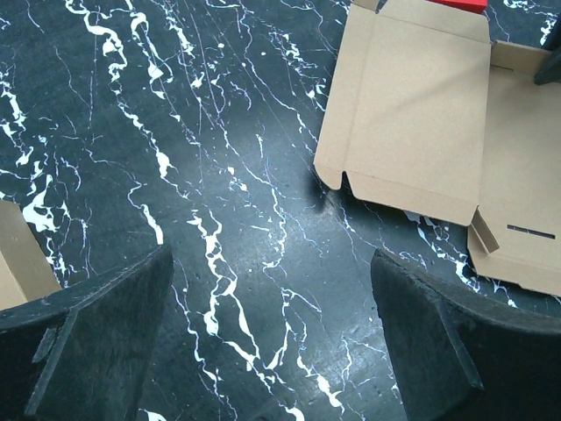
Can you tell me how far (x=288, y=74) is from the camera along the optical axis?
38.1 centimetres

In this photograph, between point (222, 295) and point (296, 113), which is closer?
point (222, 295)

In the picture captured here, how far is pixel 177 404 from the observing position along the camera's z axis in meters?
0.285

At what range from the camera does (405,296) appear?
0.108 metres

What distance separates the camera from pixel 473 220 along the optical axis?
33.3 cm

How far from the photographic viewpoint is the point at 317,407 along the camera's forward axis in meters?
0.290

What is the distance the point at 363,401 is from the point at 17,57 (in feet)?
1.610

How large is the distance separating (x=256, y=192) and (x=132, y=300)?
238 millimetres

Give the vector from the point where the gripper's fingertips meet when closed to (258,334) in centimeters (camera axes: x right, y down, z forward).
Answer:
(-1.2, 8.9, 15.4)

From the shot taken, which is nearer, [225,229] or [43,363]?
[43,363]

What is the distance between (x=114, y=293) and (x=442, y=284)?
0.311 feet

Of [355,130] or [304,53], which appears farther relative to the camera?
[304,53]

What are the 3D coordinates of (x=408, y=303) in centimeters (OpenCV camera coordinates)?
(4.2, 2.8, 10.6)

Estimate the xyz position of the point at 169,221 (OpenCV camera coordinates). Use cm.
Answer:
(-10.0, 0.8, 32.7)

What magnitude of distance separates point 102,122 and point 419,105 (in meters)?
0.323

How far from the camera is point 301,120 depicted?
36.5cm

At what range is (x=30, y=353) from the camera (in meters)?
0.063

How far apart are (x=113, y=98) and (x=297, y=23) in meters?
0.226

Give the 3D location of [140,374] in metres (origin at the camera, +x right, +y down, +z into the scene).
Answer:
(-0.046, 0.055, 0.116)

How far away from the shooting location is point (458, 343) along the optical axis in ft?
0.256

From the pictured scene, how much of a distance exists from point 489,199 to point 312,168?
0.186 metres

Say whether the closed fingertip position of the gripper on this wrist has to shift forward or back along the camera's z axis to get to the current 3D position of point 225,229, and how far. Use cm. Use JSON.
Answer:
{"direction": "forward", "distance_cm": 17.9}

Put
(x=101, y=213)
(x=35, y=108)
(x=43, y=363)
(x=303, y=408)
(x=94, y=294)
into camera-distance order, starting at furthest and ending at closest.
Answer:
(x=35, y=108)
(x=101, y=213)
(x=303, y=408)
(x=94, y=294)
(x=43, y=363)

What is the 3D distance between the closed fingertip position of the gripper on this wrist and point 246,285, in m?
0.174

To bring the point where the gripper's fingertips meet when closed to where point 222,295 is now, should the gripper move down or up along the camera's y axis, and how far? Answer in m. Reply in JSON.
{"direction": "down", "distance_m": 0.056}

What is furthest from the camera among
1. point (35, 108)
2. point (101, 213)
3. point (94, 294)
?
point (35, 108)

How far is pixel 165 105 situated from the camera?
14.23 inches
